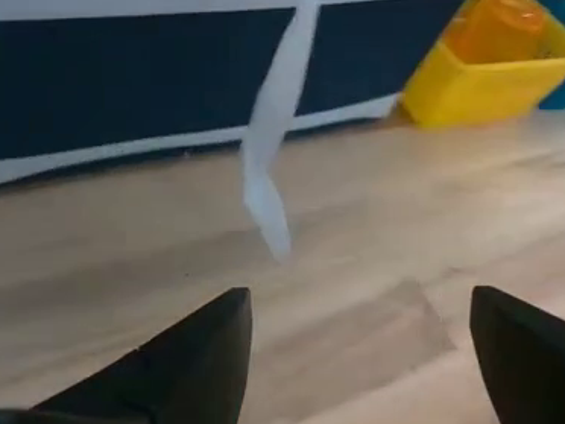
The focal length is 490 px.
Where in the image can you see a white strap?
(277,137)

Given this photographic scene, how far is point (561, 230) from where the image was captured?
0.27m

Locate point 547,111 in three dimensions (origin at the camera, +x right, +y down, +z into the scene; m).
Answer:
(0.190, -0.072, 0.337)

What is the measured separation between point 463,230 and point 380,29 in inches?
4.47

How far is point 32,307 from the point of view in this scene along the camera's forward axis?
188mm

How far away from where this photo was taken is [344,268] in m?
0.23

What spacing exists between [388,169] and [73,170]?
0.16 meters

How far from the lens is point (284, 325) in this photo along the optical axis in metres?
0.20

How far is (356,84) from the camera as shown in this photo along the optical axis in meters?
0.24

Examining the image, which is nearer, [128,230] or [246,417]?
[246,417]

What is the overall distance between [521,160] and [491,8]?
0.09 metres

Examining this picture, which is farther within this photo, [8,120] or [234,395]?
[8,120]

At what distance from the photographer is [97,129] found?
0.20 metres

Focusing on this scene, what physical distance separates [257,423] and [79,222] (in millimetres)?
110

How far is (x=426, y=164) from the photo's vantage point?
0.912 feet

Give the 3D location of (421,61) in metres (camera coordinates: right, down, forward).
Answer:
(0.072, -0.077, 0.247)

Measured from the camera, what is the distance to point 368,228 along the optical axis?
0.24 meters

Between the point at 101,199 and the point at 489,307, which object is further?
the point at 101,199
